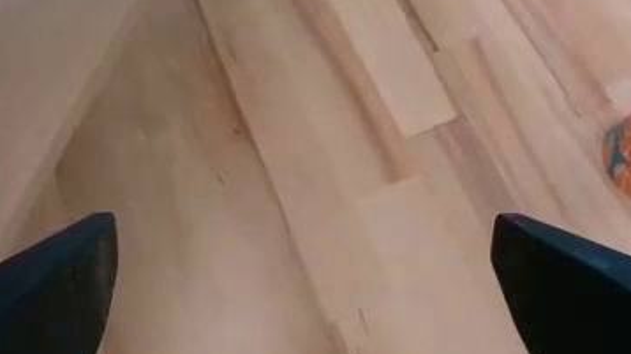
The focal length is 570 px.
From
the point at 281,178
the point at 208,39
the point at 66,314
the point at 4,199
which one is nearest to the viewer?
the point at 66,314

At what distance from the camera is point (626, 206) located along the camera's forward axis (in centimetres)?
37.7

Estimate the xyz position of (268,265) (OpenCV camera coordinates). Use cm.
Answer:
(-3.1, 5.5, 36.6)

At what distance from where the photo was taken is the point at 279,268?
36.5 cm

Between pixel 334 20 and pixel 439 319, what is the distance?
0.221m

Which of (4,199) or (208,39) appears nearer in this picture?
(4,199)

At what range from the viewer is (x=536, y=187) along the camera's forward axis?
0.381 metres

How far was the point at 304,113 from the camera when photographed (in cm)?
39.9

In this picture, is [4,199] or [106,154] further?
[106,154]

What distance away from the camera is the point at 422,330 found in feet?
1.159

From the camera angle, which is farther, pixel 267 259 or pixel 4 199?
pixel 267 259

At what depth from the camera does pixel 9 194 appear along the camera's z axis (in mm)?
232

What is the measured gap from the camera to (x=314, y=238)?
1.218 feet

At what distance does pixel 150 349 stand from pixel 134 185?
0.107 meters

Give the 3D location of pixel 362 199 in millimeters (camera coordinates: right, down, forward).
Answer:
(29, 14, 379)

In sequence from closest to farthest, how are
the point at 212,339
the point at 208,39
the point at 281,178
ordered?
the point at 212,339 < the point at 281,178 < the point at 208,39

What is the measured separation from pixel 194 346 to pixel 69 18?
20.5 cm

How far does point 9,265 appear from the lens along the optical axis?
7.8 centimetres

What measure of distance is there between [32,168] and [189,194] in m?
0.151

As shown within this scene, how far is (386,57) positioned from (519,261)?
32.5 centimetres

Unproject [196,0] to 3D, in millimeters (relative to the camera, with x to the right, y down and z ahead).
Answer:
(-93, -137, 430)

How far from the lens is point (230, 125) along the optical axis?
396mm

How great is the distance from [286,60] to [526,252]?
13.04 inches
